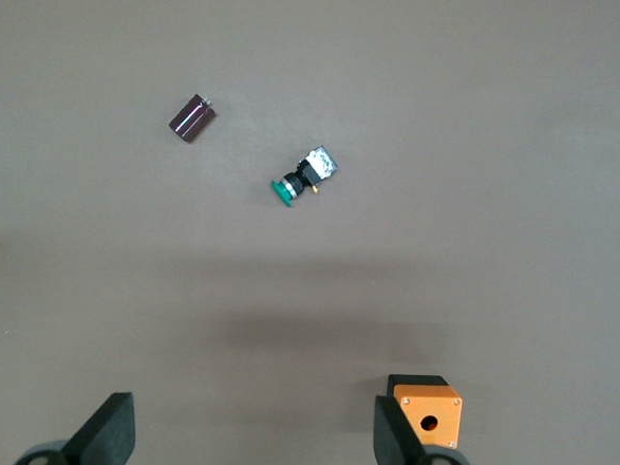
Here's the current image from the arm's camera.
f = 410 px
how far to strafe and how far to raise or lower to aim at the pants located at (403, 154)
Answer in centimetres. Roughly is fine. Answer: Pants not found
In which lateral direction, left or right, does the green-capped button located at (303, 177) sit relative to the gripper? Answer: Right
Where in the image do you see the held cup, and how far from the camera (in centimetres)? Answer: Not visible
